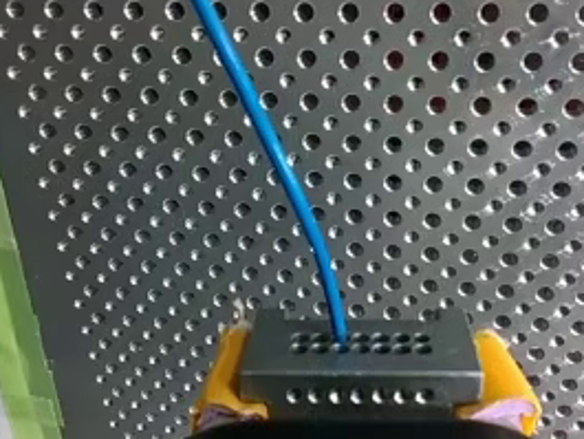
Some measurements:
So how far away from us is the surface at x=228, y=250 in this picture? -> About 37.1 cm
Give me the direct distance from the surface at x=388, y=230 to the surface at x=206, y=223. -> About 10.0 cm
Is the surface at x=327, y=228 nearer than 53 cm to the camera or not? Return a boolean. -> True
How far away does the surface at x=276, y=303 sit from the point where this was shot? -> About 38.1 cm
